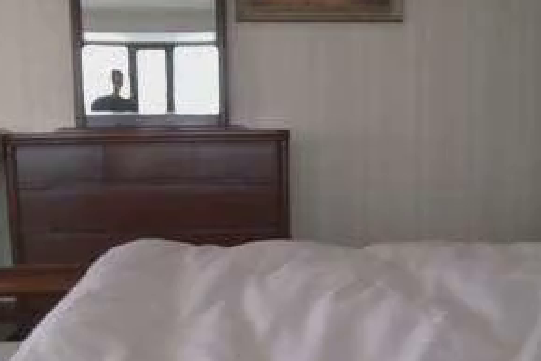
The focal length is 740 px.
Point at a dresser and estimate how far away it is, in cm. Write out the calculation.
Location: (88, 188)
Edge pixels: (10, 202), (286, 181)
Size in the image = √((286 − 10)² + (202 − 181)²) = 277 px
Actual size ≈ 113.0 cm
Distance from the camera = focal length × actual size ÷ size in the image = 740 × 113.0 ÷ 277 = 301.9 cm
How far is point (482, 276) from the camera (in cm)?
118.8
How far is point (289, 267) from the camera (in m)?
1.27
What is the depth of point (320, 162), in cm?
361.1
